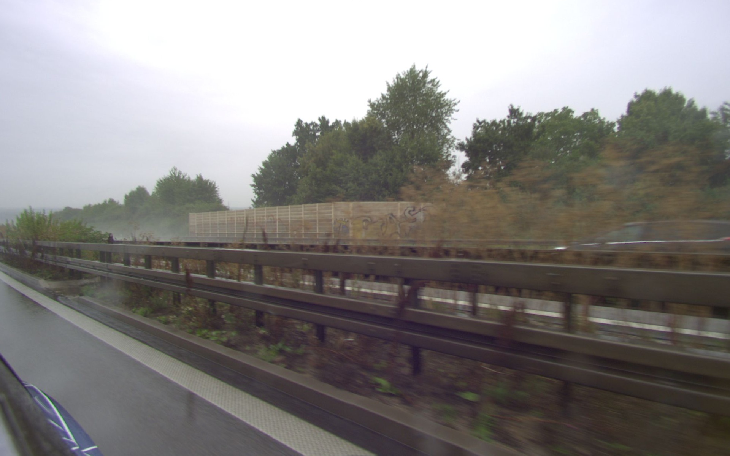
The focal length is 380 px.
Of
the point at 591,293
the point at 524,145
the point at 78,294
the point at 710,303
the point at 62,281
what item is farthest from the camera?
the point at 524,145

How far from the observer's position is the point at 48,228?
54.9 feet

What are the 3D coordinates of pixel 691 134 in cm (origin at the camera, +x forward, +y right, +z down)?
(2135, 1872, -505)

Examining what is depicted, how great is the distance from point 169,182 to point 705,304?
8674 centimetres

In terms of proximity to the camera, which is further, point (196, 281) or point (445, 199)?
point (445, 199)

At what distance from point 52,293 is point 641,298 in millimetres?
12970

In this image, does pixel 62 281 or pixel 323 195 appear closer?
pixel 62 281

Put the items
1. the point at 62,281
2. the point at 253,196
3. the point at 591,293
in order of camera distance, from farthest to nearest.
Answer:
the point at 253,196 → the point at 62,281 → the point at 591,293

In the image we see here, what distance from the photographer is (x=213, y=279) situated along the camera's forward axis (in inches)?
369

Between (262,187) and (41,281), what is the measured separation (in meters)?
48.6

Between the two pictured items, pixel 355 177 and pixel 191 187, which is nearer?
pixel 355 177

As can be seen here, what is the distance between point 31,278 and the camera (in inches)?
504

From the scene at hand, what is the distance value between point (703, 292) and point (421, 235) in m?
28.6

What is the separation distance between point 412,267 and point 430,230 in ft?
87.5

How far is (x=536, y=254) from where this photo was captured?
4067mm

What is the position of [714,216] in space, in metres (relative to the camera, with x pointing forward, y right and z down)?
(2.82, 2.65, -0.07)

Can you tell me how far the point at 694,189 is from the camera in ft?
9.81

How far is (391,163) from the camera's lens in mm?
34957

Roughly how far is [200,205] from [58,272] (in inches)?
2435

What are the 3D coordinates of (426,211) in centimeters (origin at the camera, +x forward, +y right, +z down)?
(3222, 566, -128)

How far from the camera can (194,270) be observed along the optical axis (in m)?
9.19

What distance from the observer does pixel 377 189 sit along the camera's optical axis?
34444 mm

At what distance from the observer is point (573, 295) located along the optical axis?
2614mm
